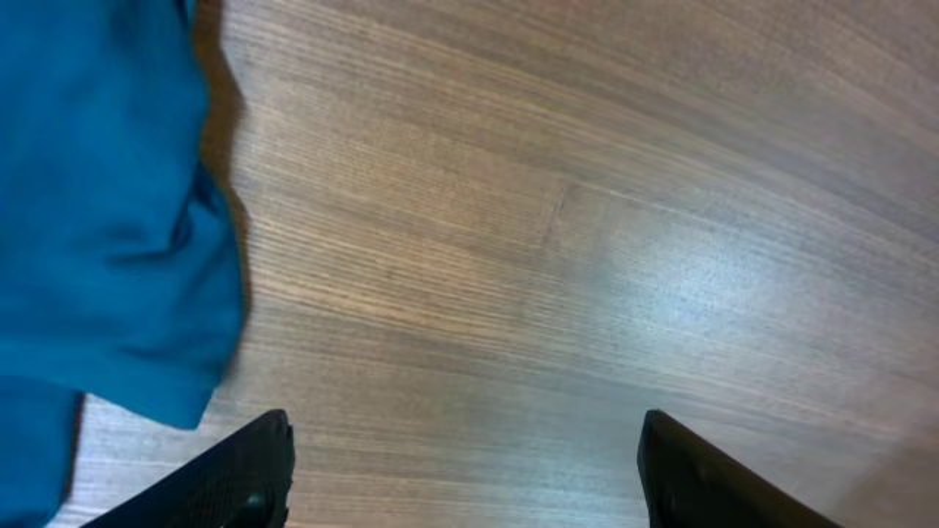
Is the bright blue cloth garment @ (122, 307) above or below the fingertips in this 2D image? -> above
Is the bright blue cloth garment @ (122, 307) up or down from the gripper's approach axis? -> down
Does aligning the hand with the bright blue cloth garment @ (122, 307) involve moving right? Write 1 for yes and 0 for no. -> 0
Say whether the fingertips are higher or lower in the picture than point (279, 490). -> higher
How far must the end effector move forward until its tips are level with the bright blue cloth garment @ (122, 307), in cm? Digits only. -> 8.8
